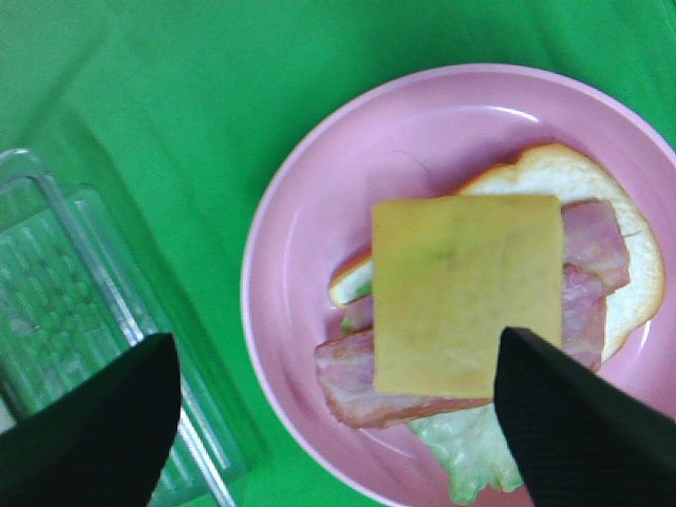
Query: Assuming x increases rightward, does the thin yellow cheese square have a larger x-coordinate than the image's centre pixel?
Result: yes
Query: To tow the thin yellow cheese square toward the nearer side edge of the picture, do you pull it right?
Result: yes
